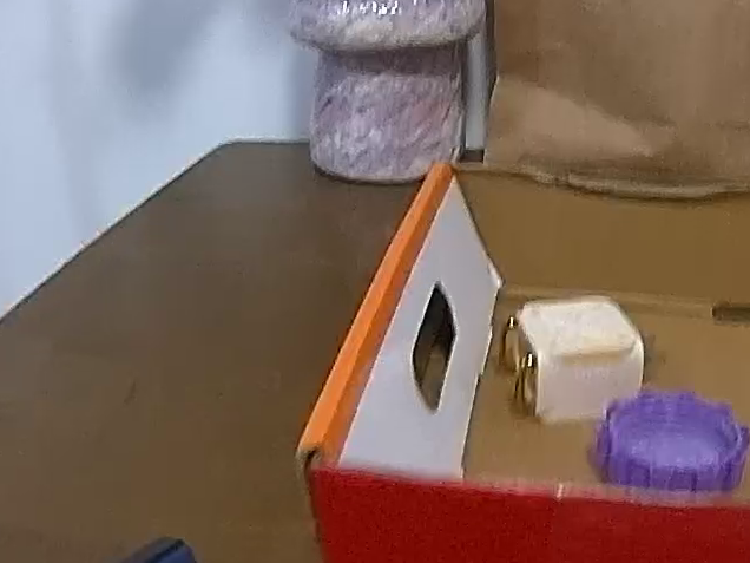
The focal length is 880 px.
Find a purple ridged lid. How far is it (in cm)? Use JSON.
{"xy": [660, 438], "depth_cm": 30.0}
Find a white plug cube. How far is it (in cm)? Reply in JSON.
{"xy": [576, 353], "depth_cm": 33.2}
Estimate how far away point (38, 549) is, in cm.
27.6
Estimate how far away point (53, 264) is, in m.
0.814
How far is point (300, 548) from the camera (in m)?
0.284
